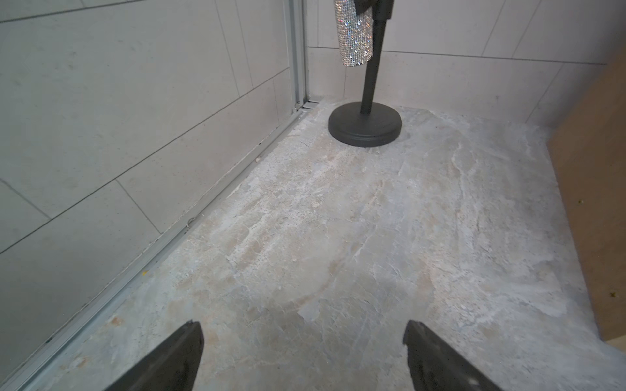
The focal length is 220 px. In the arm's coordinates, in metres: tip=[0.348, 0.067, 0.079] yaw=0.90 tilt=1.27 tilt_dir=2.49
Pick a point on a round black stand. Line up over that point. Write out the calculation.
Round black stand: at (364, 124)
Where the gripper would land: (310, 368)
Error right in the image ≈ 0.085 m
Error up in the image ≈ 0.274 m
Image right, in the arm's axes = (cos(yaw), sin(yaw)) = (cos(0.90), sin(0.90)) = (0.622, 0.783)
Image up, in the arm's axes = (-sin(yaw), cos(yaw)) = (-0.783, 0.622)
Move = error right · image right + error up · image up = 0.085 · (0.622, 0.783) + 0.274 · (-0.783, 0.622) = (-0.162, 0.237) m
Goal = tip + move = (0.348, 0.067) + (-0.162, 0.237) = (0.186, 0.304) m
Distance to move = √((-0.162)² + 0.237²) = 0.287 m
Already lined up (within 0.02 m)? 0.287 ≥ 0.02, so no
